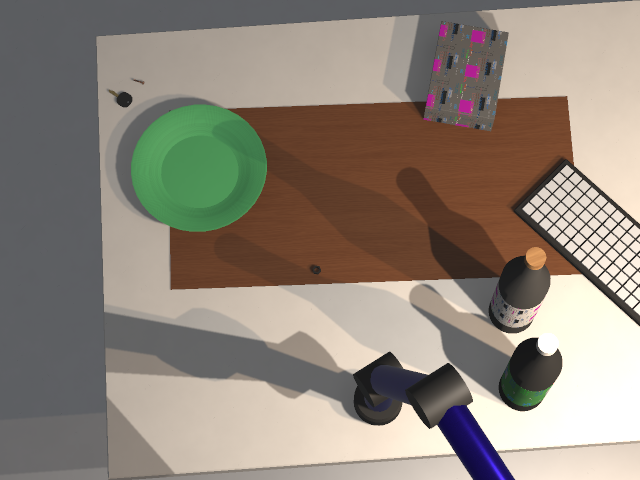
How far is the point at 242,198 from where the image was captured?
99.18 inches

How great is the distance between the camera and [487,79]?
2539mm

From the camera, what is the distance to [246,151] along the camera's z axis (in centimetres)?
254.8

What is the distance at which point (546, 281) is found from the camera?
2274 millimetres

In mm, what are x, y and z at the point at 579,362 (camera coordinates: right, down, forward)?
(423, 200, 2445)

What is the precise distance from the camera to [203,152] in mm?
2555

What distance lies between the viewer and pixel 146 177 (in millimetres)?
2531

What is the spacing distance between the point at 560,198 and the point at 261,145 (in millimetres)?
511

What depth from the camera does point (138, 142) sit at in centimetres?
253.9

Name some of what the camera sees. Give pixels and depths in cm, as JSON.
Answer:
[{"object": "bottle", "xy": [531, 372], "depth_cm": 222.3}]

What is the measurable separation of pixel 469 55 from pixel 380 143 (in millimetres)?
213

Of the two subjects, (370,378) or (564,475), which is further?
(564,475)

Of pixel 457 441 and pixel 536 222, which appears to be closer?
pixel 457 441

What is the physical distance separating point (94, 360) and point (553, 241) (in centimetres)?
112.0

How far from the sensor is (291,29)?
8.635 ft

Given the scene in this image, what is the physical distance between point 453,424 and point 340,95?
85.5 centimetres

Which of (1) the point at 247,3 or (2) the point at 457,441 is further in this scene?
(1) the point at 247,3

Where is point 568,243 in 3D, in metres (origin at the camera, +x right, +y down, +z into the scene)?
(0.413, 0.006, 2.489)
